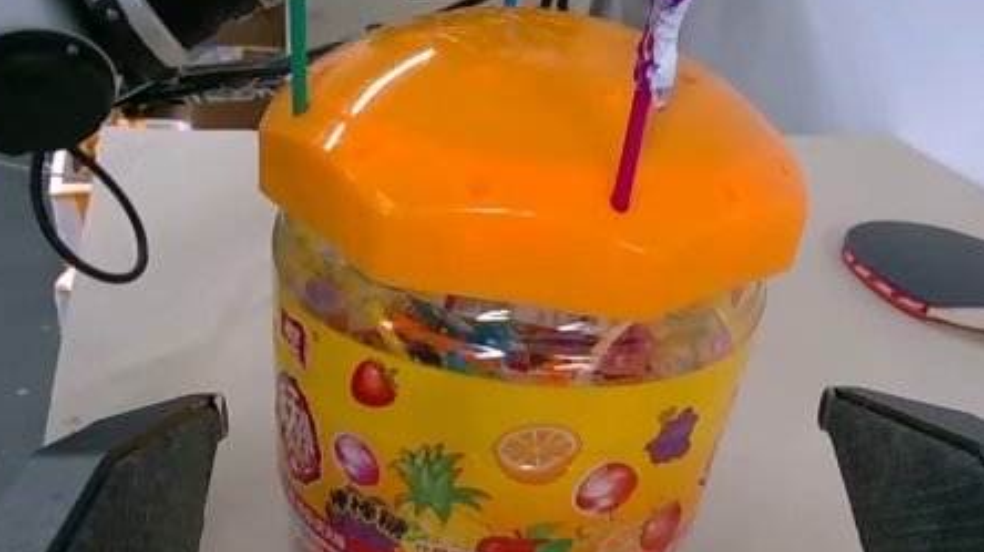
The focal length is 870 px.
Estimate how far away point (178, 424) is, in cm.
9.2
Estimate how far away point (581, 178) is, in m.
0.17
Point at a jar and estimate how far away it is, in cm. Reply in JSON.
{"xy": [508, 355], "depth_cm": 18.6}
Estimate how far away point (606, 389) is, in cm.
18.9
